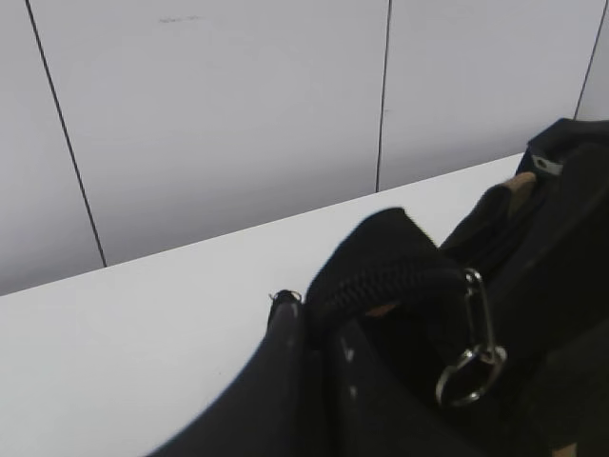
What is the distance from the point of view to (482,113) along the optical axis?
718mm

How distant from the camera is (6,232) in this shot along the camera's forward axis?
50.4 cm

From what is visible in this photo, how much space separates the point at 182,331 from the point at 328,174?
312 mm

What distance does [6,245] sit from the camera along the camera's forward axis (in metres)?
0.51

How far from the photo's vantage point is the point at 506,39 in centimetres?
66.7

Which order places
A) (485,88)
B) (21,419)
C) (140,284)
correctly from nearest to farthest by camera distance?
(21,419), (140,284), (485,88)

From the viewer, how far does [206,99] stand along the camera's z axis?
0.53m

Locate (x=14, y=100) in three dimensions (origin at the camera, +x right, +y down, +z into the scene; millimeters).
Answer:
(-280, -110, 451)

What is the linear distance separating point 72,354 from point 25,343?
5.2cm

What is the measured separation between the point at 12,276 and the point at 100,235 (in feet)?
0.33

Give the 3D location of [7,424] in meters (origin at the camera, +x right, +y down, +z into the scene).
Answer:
(-0.223, 0.155, 0.348)

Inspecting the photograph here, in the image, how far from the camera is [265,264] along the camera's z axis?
19.76 inches

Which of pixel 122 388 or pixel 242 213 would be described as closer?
pixel 122 388

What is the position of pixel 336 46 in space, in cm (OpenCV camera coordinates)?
(3.5, -20.3, 56.3)

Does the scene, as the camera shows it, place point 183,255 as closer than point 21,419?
No

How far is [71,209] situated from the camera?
0.52 m

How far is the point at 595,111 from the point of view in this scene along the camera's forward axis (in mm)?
782

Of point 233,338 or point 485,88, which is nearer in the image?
point 233,338

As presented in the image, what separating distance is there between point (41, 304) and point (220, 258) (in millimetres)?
178

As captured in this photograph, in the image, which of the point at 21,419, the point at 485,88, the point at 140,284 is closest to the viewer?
the point at 21,419

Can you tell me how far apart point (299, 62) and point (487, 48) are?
0.29 metres

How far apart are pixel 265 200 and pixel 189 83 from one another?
183 mm

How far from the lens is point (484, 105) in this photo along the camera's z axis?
71.1 cm
